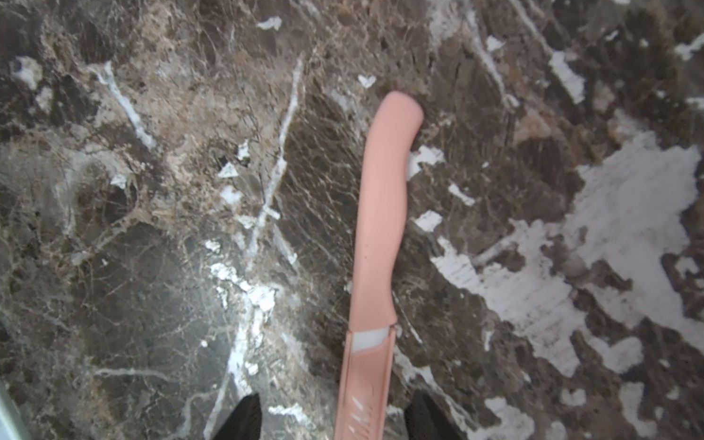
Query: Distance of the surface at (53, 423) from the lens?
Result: About 13.0 cm
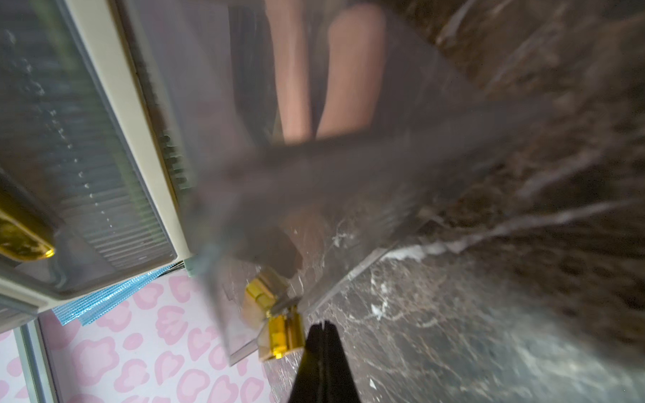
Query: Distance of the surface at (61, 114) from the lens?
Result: About 7.9 cm
